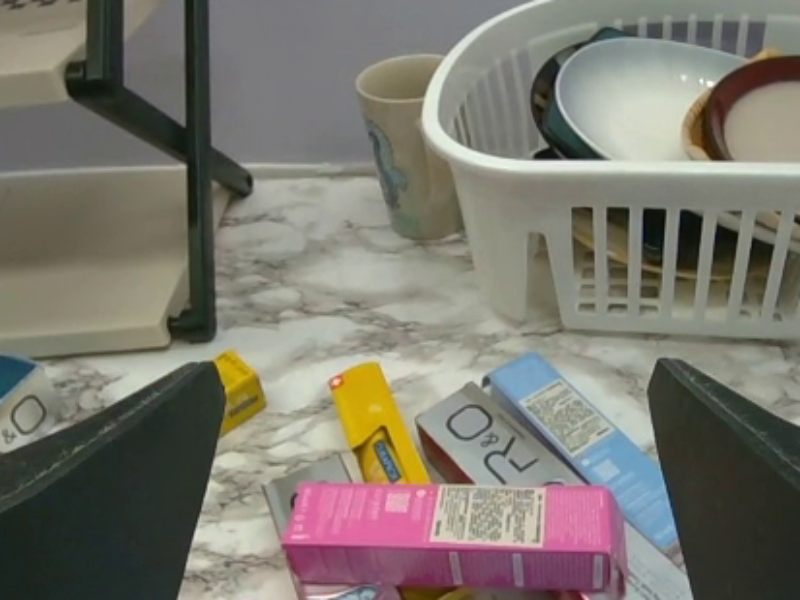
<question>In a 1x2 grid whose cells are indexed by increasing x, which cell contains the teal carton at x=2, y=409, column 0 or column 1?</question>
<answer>column 0</answer>
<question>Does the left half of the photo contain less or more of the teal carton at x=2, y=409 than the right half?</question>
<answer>more</answer>
